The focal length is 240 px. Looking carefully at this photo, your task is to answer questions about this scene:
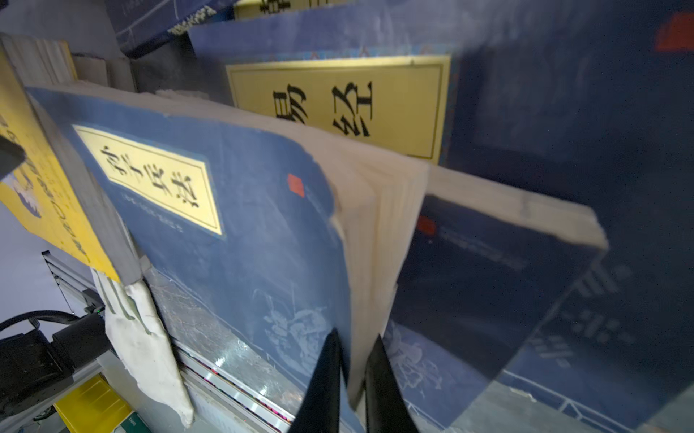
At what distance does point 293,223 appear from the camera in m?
0.077

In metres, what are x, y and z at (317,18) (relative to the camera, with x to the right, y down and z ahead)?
(-0.010, -0.056, 0.076)

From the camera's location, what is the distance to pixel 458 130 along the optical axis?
0.260ft

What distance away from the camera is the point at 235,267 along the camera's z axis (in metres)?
0.111

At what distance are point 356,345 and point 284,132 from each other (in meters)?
0.063

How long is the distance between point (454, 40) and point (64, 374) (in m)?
0.560

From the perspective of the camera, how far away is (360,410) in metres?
0.084

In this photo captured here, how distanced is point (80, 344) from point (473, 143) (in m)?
0.553

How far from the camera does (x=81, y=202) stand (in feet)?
0.477

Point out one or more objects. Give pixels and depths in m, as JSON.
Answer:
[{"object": "top navy book", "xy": [225, 224], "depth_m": 0.099}]

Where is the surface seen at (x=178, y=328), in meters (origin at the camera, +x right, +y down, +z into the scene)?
(-0.210, 0.137, 0.298)

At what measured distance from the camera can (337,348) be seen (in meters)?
0.083

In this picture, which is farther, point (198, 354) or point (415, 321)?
point (198, 354)

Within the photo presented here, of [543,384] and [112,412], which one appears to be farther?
[112,412]

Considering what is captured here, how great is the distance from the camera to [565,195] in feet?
0.253

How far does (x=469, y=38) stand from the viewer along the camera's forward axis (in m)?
0.067

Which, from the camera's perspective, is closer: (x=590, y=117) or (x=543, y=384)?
(x=590, y=117)
